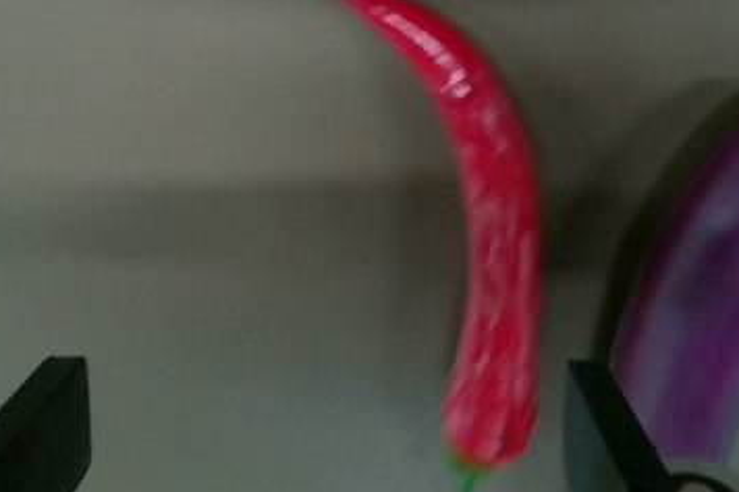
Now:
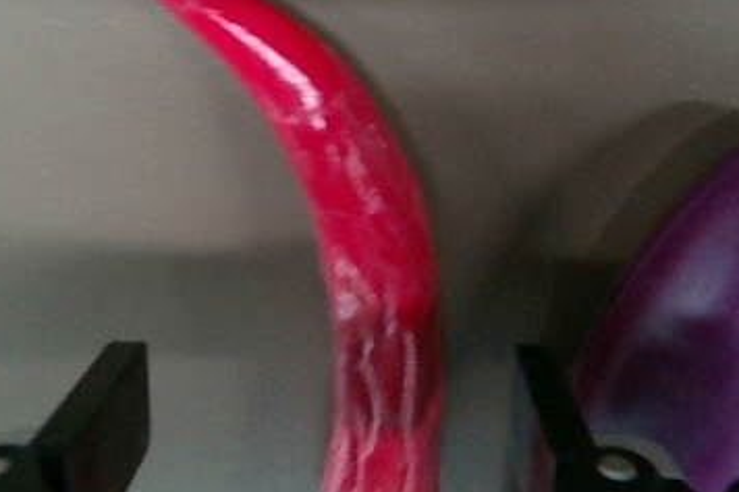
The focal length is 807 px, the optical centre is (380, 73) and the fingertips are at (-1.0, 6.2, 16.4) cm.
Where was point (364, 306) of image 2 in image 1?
[491, 218]
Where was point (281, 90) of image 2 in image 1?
[437, 70]
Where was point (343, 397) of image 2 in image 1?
[474, 287]
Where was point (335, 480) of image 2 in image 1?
[467, 350]
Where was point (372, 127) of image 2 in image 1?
[498, 95]
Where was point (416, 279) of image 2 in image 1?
[531, 197]
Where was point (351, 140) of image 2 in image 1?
[484, 103]
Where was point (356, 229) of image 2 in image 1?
[487, 163]
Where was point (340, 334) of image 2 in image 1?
[473, 239]
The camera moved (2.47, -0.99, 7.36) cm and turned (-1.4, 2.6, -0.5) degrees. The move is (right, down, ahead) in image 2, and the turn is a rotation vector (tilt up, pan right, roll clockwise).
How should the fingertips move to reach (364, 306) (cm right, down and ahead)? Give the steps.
Same point in image 1: (491, 218)
Lens distortion: small
Without the rotation = (491, 218) rotated by (1.4, -2.6, 0.5) degrees = (452, 198)
Shift in y = 198 - 306 = -108 px
Pixels from centre = 198 - 73 = 125 px
Depth = (focal length × move down - pixels from centre × move ahead) / shift = (807 × (-0.99) - 125 × 7.36) / (-108) = (-798.93 - 920) / (-108) = -1718.93 / (-108) = 15.9 cm
Right of the camera = (x - centre x) × depth / focal length = (364 - 380) × 15.9 / 807 = -0.3 cm
Down from the camera = (y - centre y) × depth / focal length = (306 - 73) × 15.9 / 807 = 4.6 cm
Offset = (right, down, depth) - fingertips = (-0.3, 4.6, 15.9) - (-1.0, 6.2, 16.4) = (0.7, -1.6, -0.5) cm
Would the fingertips close on that exact spot? maybe
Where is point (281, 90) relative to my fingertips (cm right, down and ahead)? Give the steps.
Same point in image 1: (437, 70)
Lens distortion: small
Without the rotation = (437, 70) rotated by (1.4, -2.6, 0.5) degrees = (400, 51)
Shift in x = 400 - 281 = 119 px
Pixels from centre = 400 - 380 = 20 px
Depth = (focal length × move right - pixels from centre × move ahead) / shift = (807 × 2.47 - 20 × 7.36) / 119 = (1993.29 - 147.2) / 119 = 1846.09 / 119 = 15.5 cm
Right of the camera = (x - centre x) × depth / focal length = (281 - 380) × 15.5 / 807 = -1.9 cm
Down from the camera = (y - centre y) × depth / focal length = (90 - 73) × 15.5 / 807 = 0.3 cm
Offset = (right, down, depth) - fingertips = (-1.9, 0.3, 15.5) - (-1.0, 6.2, 16.4) = (-0.9, -5.9, -0.9) cm
Would the fingertips close on that exact spot? no
